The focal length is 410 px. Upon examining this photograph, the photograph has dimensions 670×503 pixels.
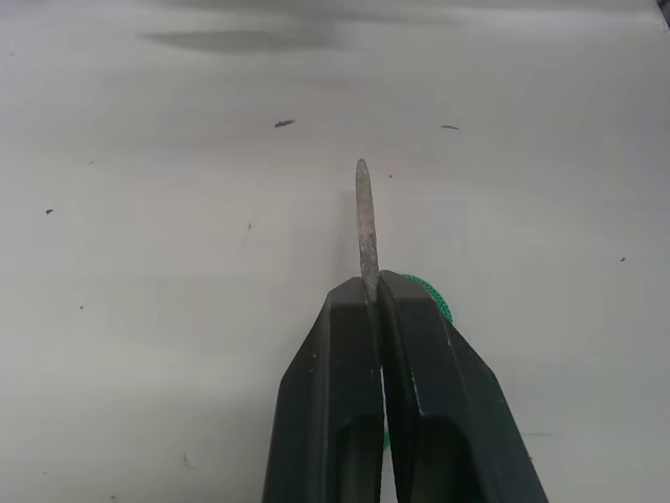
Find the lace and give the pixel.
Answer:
(363, 225)

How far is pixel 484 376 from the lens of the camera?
6.5cm

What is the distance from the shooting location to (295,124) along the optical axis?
0.15 meters

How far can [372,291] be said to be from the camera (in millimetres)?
87

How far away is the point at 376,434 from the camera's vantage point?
6.1 cm

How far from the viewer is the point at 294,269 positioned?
0.12 m

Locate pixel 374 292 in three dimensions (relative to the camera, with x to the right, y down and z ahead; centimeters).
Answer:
(0.8, 0.9, 8.7)

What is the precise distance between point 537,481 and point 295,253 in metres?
0.08

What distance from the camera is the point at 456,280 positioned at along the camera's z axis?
0.373ft

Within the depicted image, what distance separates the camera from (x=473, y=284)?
113 millimetres

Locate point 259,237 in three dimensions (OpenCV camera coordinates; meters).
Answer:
(-0.023, -0.004, 0.122)

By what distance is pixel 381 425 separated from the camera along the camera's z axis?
6.1 cm
